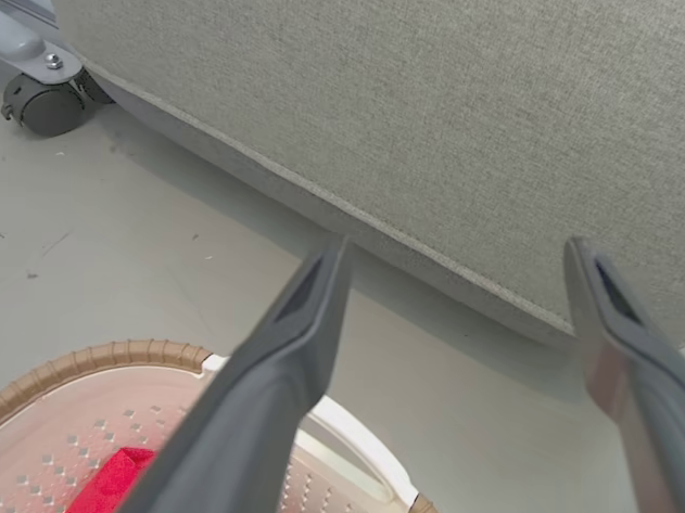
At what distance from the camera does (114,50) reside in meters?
0.406

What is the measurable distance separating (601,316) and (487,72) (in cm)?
19.7

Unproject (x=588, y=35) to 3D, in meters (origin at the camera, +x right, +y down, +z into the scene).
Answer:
(0.111, -0.101, 0.220)

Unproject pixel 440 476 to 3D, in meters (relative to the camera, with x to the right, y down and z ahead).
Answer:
(0.072, 0.161, 0.390)

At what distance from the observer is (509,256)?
316 mm

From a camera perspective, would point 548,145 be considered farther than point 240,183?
No

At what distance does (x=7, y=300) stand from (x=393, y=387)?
0.983 ft

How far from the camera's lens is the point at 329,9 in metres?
0.276

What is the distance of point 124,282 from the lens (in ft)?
1.516

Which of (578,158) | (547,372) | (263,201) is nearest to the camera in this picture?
(578,158)

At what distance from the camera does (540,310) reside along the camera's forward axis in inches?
13.20

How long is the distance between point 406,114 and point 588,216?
0.114 m

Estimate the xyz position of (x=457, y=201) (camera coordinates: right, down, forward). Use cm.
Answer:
(6.8, -3.3, 30.9)

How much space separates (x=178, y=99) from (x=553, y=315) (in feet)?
0.992

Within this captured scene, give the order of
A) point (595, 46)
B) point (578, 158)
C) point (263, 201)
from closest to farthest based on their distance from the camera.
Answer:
point (595, 46) < point (578, 158) < point (263, 201)

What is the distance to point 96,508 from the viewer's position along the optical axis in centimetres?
29.6

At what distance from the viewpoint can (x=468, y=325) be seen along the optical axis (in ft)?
1.519

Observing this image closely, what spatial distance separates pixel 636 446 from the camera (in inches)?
2.82

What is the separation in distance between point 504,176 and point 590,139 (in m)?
0.052

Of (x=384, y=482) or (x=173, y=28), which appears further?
(x=173, y=28)

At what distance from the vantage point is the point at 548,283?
315 millimetres

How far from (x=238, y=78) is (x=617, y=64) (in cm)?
23.0

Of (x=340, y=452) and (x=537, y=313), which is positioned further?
(x=537, y=313)
